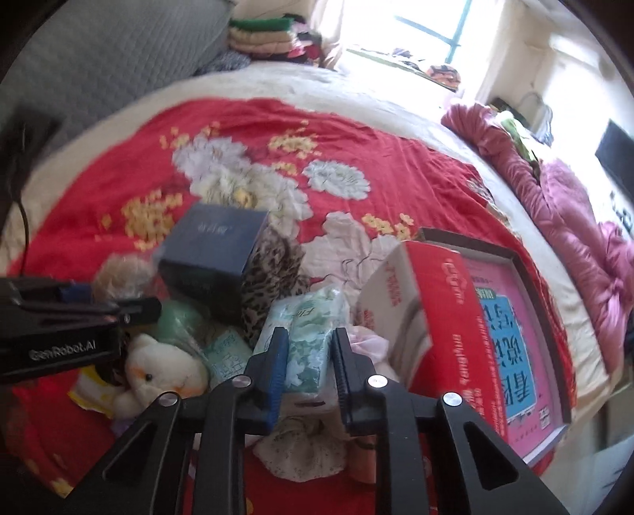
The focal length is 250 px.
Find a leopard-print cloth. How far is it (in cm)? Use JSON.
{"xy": [272, 276], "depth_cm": 16.0}
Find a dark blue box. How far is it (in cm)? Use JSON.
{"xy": [210, 245], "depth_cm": 16.5}
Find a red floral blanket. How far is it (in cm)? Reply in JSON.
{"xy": [342, 186], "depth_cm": 34.4}
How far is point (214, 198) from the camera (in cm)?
27.9
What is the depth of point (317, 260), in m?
0.245
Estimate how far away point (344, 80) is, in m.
1.049
